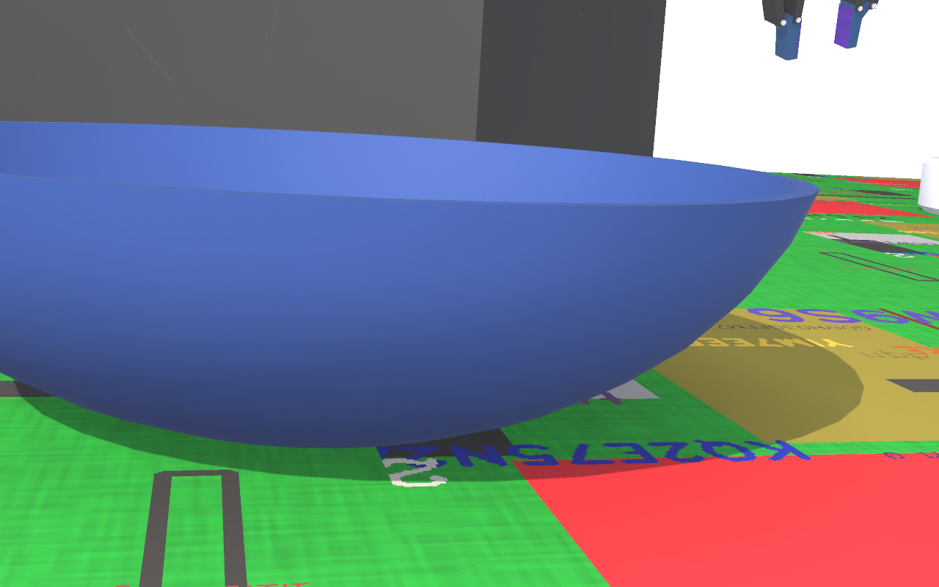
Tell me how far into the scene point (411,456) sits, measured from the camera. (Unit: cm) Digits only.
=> 18.2
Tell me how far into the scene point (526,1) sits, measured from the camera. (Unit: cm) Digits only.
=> 41.4
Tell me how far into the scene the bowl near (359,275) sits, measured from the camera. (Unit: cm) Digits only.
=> 13.1
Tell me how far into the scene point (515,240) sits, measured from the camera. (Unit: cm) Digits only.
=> 13.3
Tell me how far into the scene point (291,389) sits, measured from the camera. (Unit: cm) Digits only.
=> 14.6
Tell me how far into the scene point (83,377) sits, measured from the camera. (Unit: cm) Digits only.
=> 15.2
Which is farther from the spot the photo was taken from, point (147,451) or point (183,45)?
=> point (183,45)
